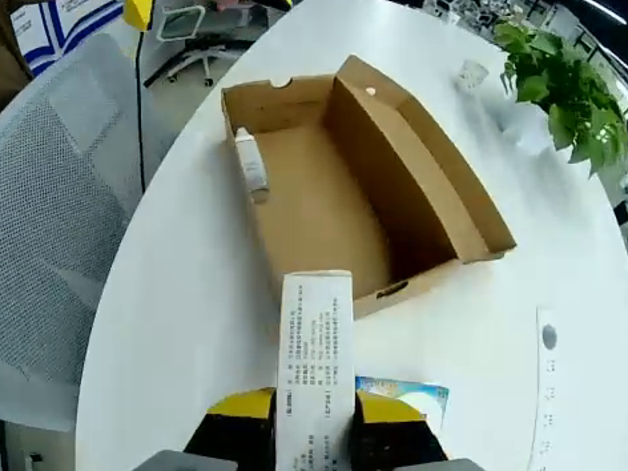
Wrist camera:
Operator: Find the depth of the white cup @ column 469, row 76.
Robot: approximately 55 cm
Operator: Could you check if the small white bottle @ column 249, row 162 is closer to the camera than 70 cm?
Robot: yes
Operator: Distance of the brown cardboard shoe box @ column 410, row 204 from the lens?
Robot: approximately 27 cm
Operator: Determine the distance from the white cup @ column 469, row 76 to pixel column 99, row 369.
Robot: approximately 89 cm
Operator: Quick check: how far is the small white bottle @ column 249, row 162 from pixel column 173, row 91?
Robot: approximately 187 cm
